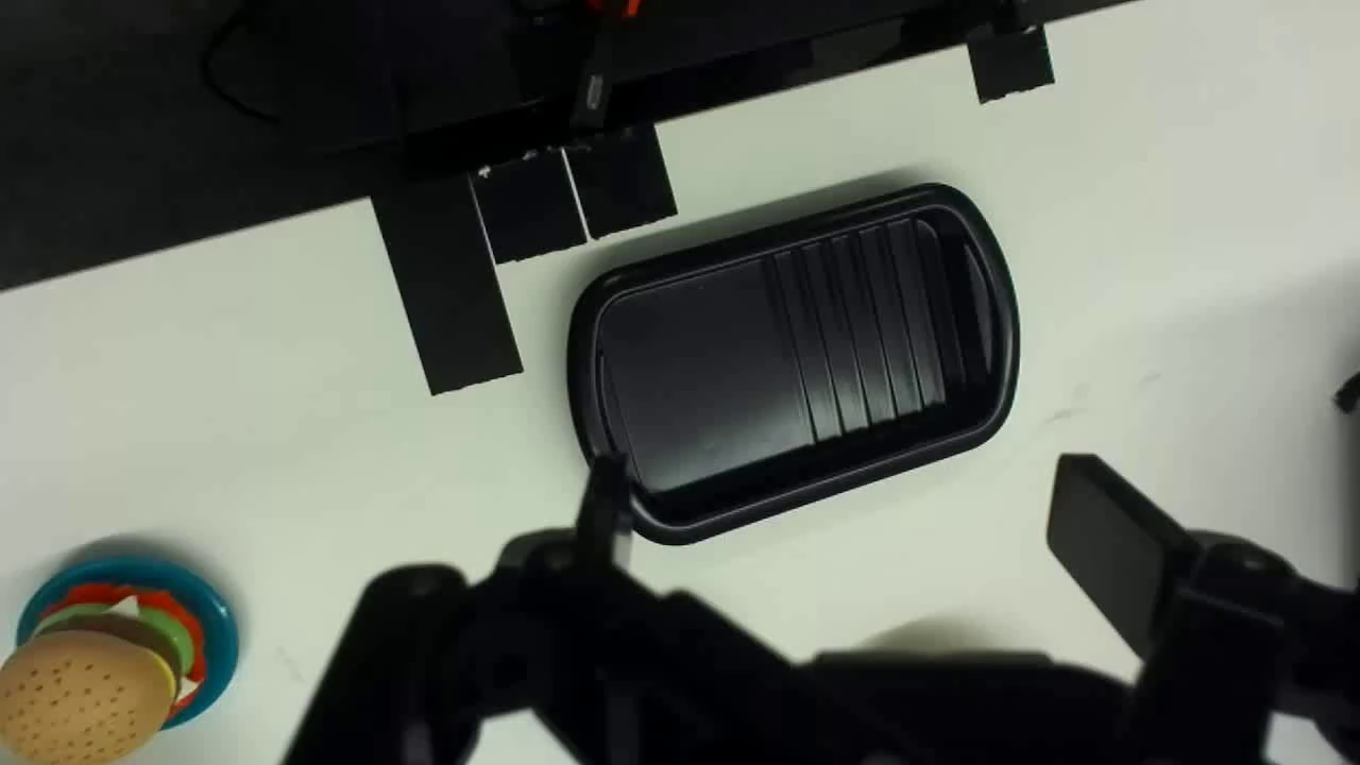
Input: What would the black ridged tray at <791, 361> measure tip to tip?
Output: In the real world, the longest dimension of the black ridged tray at <791, 361> is about 266 mm.
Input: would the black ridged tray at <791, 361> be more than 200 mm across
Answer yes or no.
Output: No.
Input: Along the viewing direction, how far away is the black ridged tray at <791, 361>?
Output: Judging by eye, the black ridged tray at <791, 361> is 450 mm from the camera.
